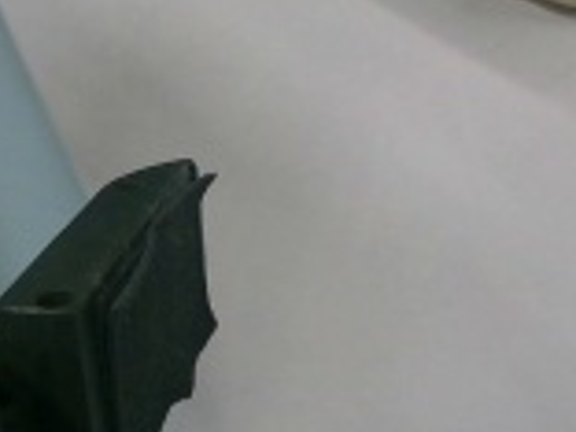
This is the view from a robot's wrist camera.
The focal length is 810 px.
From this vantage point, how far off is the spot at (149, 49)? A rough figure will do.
It's roughly 34 cm from the lens.
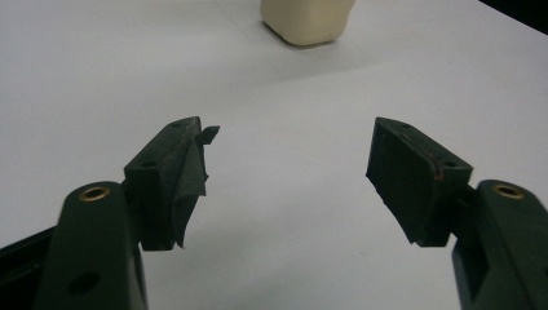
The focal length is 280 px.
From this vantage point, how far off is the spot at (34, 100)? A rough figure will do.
It's roughly 19 cm from the lens.
